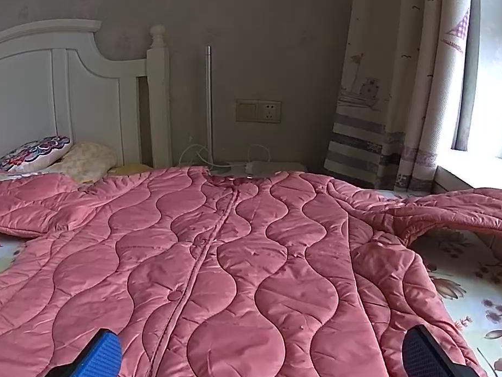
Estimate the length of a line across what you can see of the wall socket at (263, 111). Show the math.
Actual size ~ 18.1 cm
Edges: (235, 110), (281, 112)
Size in the image = sqrt((281 - 235)**2 + (112 - 110)**2) = 46 px
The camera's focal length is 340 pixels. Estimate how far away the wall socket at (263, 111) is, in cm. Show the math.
Depth = focal length * actual size / size in the image = 340 * 18.1 / 46 = 133.8 cm
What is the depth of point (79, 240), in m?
0.400
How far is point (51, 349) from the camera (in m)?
0.238
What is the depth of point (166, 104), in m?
1.212
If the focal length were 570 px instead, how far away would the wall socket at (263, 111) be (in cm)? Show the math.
Depth = focal length * actual size / size in the image = 570 * 18.1 / 46 = 224.3 cm
